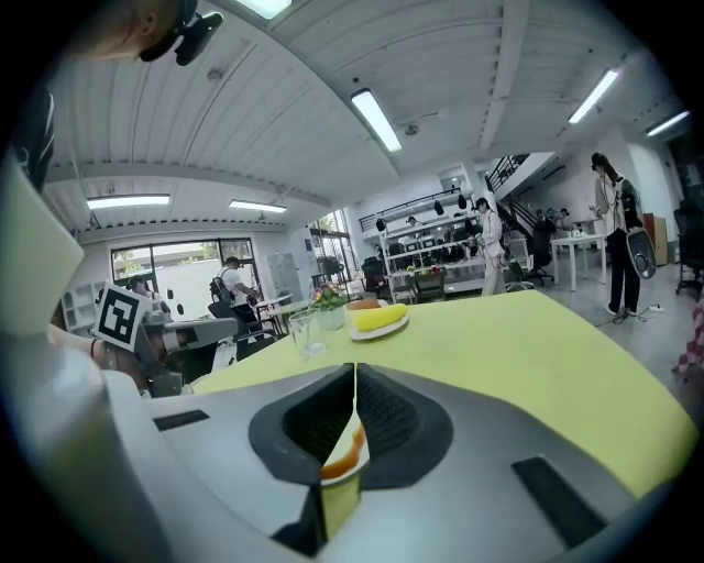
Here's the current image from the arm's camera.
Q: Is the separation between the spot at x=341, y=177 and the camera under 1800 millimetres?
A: no
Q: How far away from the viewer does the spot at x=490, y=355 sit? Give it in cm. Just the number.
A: 21.8
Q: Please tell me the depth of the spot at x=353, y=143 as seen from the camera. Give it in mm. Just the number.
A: 2117
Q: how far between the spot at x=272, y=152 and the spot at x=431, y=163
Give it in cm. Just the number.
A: 304.9
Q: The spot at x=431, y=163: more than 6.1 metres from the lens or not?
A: no
